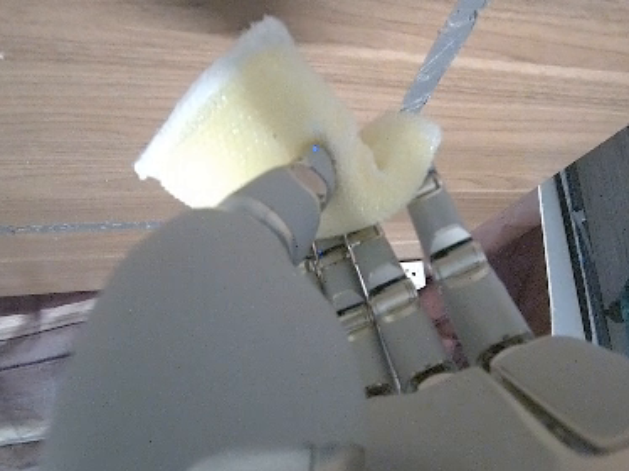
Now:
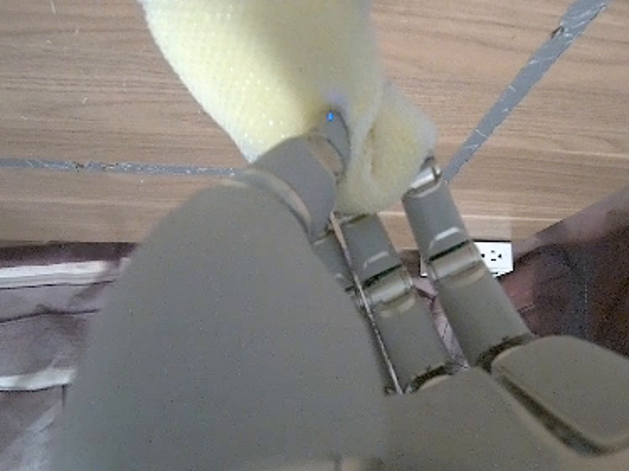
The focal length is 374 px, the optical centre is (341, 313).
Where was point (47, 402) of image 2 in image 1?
out of view
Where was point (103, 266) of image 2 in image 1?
[21, 320]
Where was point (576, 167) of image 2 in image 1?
[453, 200]
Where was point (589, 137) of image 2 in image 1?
[455, 178]
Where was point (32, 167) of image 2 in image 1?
out of view
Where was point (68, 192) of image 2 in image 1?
out of view
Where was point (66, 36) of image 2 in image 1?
out of view
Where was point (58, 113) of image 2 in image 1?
out of view
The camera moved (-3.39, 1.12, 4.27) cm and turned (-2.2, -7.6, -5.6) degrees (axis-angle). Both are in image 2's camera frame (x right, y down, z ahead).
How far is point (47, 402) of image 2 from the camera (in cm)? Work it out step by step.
Match in image 1: out of view, so can't triangulate
Estimated depth ≈ 59.1 cm
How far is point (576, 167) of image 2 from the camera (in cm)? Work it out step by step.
Match in image 1: (453, 200)
Lens distortion: small, but non-square pixels can throw off triangulation
Estimated depth ≈ 38.1 cm
